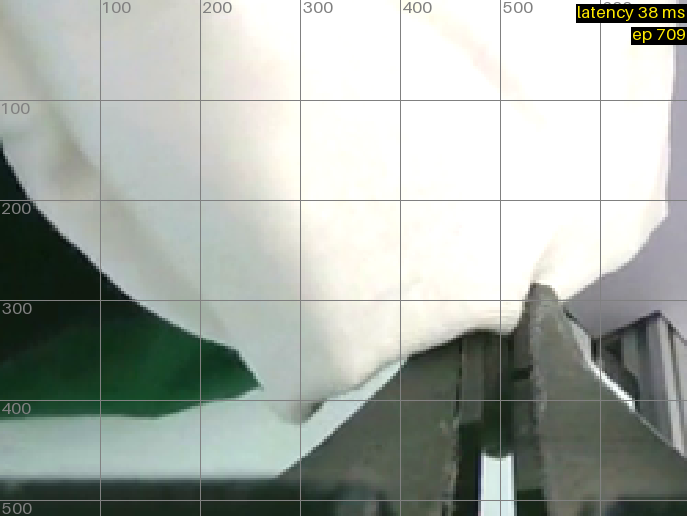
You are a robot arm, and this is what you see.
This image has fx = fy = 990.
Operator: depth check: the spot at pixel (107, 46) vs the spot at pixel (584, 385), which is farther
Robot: the spot at pixel (107, 46)
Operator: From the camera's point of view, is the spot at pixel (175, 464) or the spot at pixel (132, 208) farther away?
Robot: the spot at pixel (175, 464)
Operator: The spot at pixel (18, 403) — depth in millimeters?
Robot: 243 mm
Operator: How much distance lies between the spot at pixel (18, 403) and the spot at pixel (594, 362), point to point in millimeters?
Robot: 409 mm
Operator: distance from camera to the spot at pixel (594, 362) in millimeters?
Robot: 584 mm
